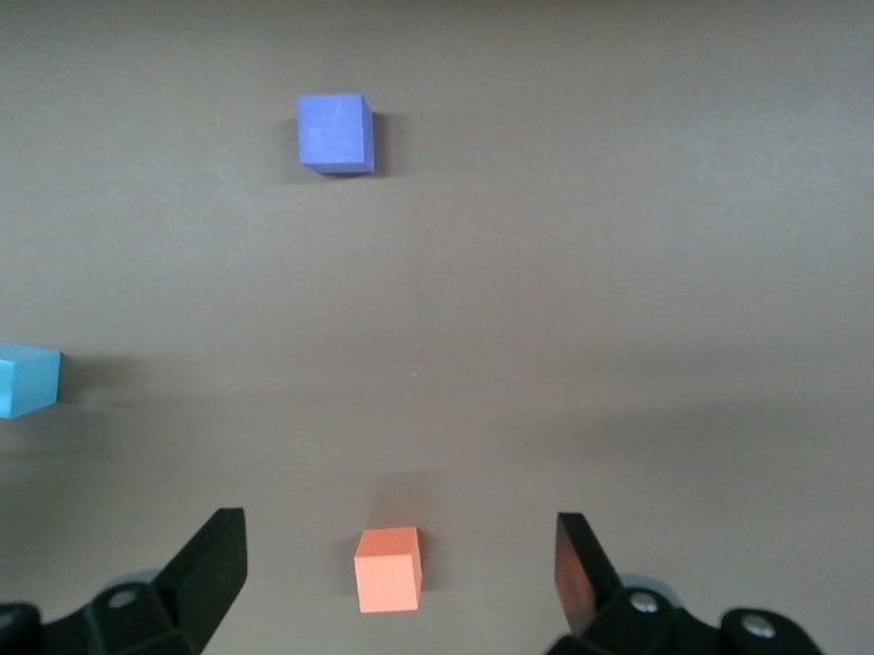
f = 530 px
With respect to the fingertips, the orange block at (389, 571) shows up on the left side of the frame.
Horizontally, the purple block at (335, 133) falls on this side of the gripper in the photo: left
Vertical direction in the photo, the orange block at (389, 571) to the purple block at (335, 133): up.
